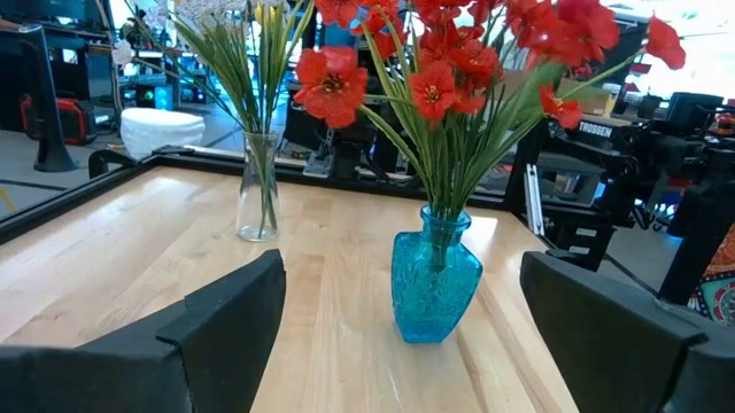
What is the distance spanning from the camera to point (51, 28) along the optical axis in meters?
3.243

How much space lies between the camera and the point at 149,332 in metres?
0.061

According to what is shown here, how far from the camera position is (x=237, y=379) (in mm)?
77

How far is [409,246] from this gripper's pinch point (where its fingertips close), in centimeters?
22.7

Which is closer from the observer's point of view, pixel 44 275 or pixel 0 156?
pixel 44 275

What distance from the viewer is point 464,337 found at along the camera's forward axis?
0.381m

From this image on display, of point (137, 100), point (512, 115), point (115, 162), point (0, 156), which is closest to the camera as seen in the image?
point (512, 115)

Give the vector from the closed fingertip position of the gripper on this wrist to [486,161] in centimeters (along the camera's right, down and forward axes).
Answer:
(7.8, -5.7, 17.3)

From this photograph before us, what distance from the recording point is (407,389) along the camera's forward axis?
308 mm

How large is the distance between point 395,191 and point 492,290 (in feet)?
1.122

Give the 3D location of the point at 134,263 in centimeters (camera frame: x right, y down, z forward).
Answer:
(-26.3, 5.9, 41.2)

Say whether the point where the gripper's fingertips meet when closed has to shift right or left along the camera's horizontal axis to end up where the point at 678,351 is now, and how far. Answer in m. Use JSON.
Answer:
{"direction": "right", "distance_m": 0.039}

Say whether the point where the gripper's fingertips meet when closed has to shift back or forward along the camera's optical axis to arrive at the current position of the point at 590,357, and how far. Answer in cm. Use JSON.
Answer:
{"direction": "back", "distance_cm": 3.0}

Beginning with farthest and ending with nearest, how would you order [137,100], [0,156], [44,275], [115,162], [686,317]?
[137,100], [0,156], [115,162], [44,275], [686,317]

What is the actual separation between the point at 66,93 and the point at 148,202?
12.963ft

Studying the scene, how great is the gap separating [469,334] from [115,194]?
1.810 ft

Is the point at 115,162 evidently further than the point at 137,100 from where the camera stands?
No

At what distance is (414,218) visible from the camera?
2.177 feet

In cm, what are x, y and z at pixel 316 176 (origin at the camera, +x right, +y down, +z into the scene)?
(-11.0, -7.0, 75.7)

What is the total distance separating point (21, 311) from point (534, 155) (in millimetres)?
793

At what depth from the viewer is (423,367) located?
333 mm

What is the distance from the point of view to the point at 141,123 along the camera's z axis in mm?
2579

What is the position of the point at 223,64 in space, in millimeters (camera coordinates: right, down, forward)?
(-167, -166, 420)

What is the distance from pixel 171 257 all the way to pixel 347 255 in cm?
21.4

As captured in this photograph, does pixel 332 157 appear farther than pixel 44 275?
Yes

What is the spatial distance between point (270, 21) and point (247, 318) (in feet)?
1.371

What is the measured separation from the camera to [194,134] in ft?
9.142
